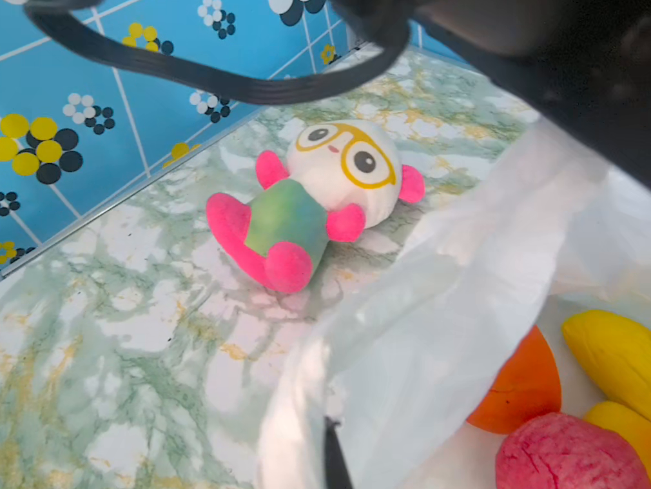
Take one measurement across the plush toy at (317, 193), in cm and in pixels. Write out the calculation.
Actual span: about 18.1 cm
Opposite edges: (233, 257), (390, 139)
Span in pixels = sqrt((390 - 233)^2 + (257 - 139)^2) = 196 px
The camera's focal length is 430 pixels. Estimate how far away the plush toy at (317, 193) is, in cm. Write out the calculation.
Distance = focal length * actual span / span in pixels = 430 * 18.1 / 196 = 39.7 cm
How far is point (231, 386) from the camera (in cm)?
35.1
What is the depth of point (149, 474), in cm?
31.7
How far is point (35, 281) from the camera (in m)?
0.471
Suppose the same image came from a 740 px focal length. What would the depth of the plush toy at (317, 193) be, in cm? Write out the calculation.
Distance = focal length * actual span / span in pixels = 740 * 18.1 / 196 = 68.3 cm
